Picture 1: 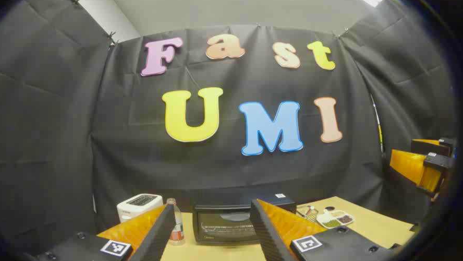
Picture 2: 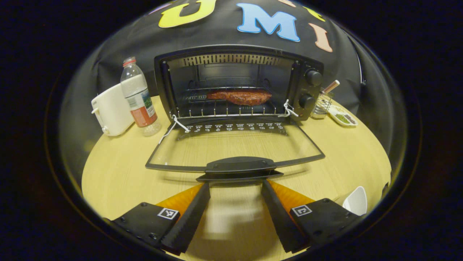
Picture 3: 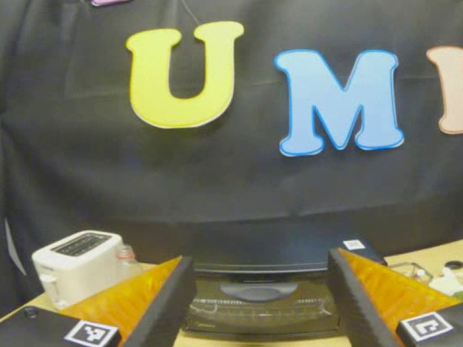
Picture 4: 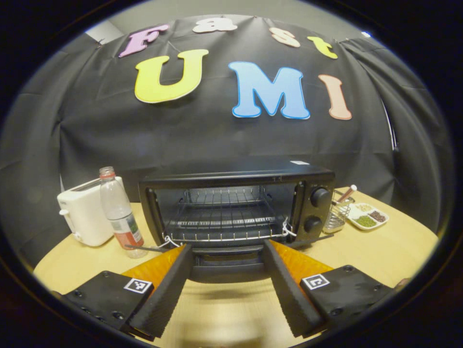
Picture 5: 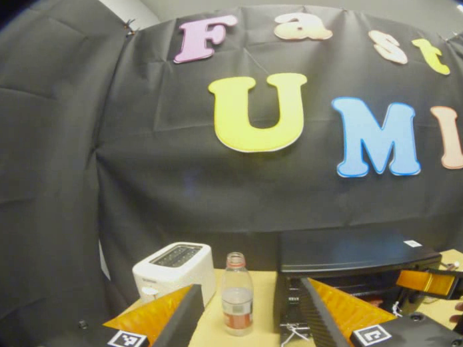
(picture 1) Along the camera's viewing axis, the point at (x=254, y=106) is 95 cm out.
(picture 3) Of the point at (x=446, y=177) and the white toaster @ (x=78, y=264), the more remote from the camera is the point at (x=446, y=177).
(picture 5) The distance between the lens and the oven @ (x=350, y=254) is 35 cm.
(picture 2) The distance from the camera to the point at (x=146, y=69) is 37 cm.
